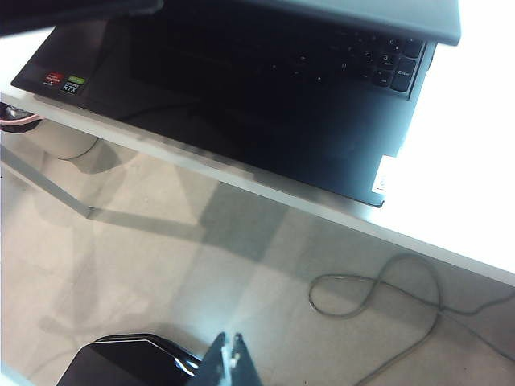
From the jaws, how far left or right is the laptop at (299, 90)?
I'd say 35 mm right.

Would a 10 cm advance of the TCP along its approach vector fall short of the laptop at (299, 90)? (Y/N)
Y.

